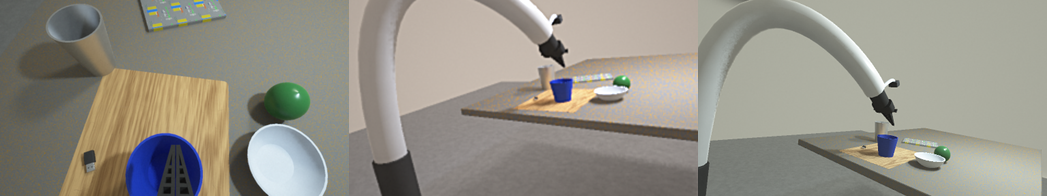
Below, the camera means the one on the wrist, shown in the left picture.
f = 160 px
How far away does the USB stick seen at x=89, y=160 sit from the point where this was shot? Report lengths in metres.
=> Close to 0.264 m.
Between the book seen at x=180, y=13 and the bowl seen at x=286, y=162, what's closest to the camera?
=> Closer: the bowl
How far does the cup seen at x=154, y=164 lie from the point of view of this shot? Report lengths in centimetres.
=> That's 26.9 cm.
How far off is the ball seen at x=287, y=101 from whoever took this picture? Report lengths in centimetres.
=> Roughly 26.0 cm.
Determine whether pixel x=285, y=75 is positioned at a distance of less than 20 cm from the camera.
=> No
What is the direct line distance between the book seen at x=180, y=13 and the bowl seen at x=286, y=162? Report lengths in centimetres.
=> roughly 38.8 cm
